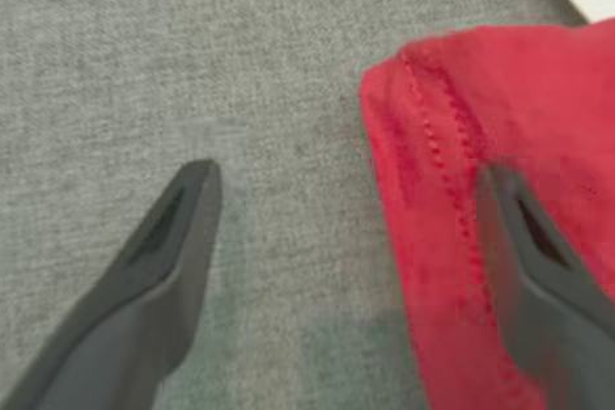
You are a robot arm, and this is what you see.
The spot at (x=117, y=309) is 0.037m above the tabletop.
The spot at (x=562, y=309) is 0.038m above the tabletop.
